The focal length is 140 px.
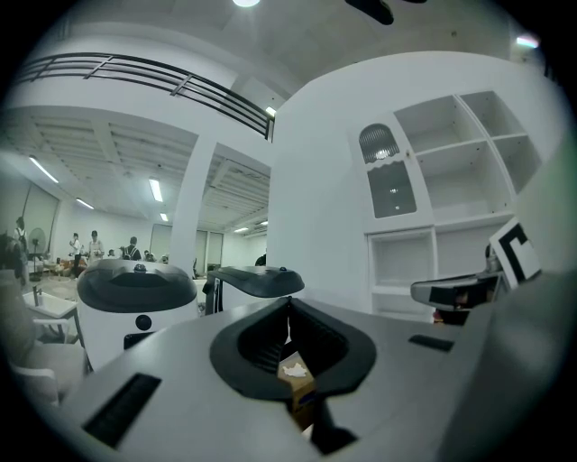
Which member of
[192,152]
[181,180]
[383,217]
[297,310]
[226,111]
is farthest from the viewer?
[181,180]

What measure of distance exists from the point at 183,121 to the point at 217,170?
107.4 centimetres

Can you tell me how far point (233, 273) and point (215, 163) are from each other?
208.3cm

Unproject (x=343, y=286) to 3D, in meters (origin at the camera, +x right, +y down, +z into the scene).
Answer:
(0.386, 0.386, 0.865)

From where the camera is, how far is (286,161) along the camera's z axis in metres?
1.594

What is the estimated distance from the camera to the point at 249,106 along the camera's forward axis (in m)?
1.900

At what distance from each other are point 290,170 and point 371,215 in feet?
3.812

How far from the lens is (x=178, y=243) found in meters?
0.990

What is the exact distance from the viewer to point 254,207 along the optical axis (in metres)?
3.912

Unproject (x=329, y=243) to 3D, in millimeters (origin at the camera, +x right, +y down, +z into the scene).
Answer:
(314, 95, 1004)

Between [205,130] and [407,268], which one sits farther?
[205,130]

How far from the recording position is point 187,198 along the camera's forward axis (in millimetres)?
1082

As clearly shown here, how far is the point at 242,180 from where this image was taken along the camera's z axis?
2570 millimetres

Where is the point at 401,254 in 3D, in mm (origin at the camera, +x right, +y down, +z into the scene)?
(638, 131, 630)

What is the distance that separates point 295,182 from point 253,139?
0.968 meters

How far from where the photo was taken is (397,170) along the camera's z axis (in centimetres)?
49.1

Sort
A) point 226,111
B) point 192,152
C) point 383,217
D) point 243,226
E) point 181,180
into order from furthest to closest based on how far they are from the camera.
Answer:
point 243,226 → point 181,180 → point 226,111 → point 192,152 → point 383,217

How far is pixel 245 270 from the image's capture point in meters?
0.787

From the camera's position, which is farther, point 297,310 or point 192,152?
point 192,152

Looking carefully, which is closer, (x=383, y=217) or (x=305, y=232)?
(x=383, y=217)

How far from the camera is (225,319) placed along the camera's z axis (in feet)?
0.228

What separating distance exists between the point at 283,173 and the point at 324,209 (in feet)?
2.636

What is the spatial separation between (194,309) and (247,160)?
173.5 centimetres
